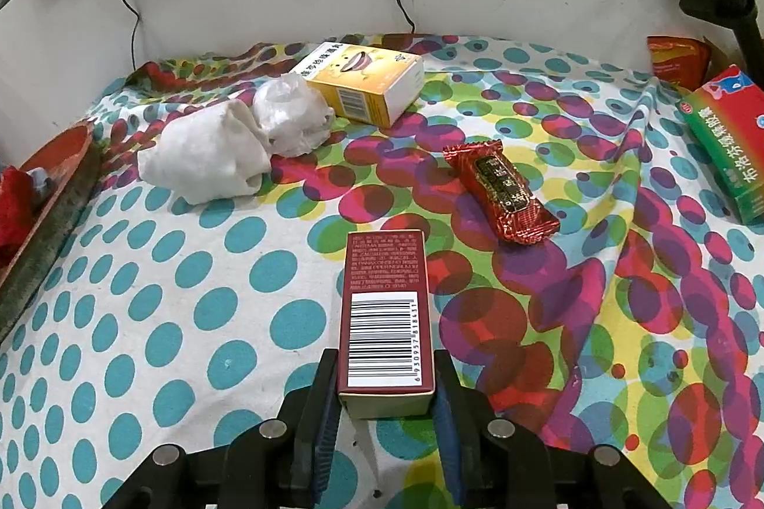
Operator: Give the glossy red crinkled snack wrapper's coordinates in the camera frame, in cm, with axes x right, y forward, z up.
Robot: [5.1, 15.1, 3.3]
